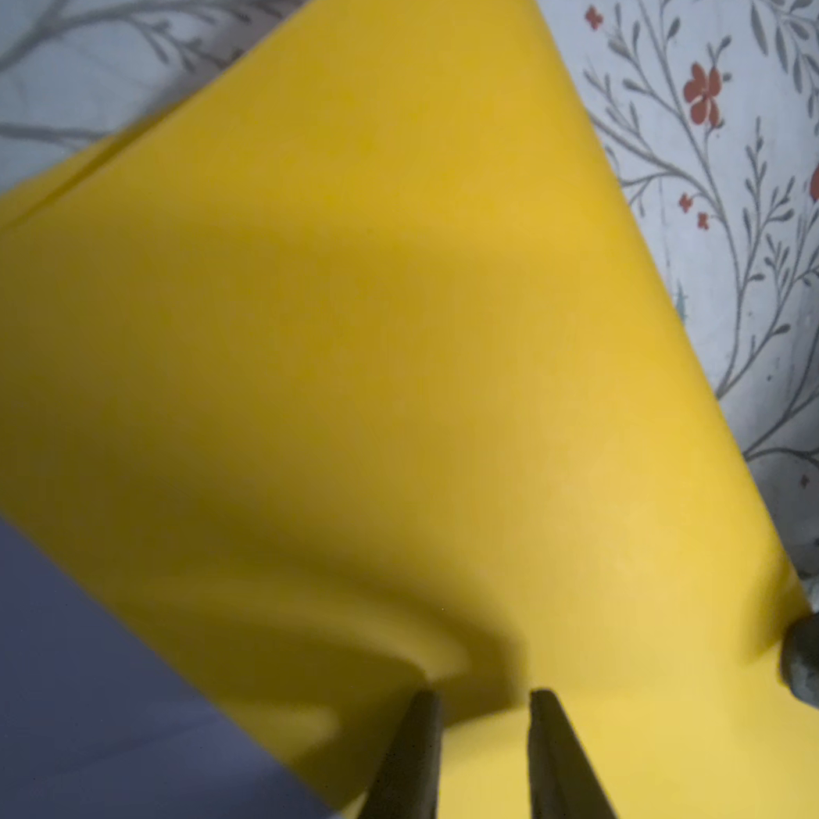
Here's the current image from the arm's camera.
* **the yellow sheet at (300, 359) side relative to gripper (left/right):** Left
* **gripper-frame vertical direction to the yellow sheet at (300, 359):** Up
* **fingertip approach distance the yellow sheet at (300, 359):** 9 millimetres
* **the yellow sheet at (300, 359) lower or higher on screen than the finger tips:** Higher
